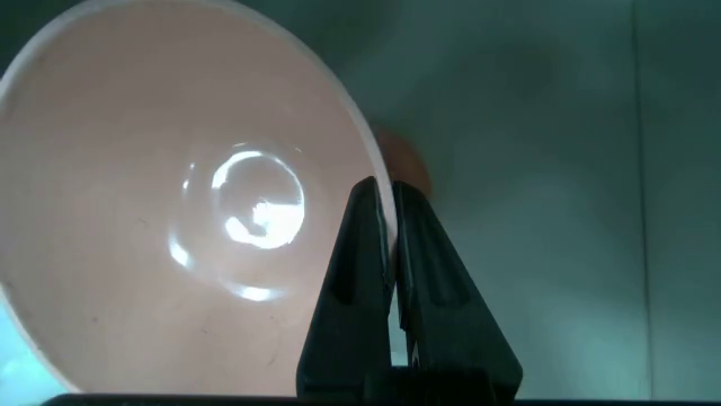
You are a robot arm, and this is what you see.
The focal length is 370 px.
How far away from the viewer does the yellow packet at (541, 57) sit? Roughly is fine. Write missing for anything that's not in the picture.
missing
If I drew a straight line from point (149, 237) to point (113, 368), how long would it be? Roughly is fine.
6 centimeters
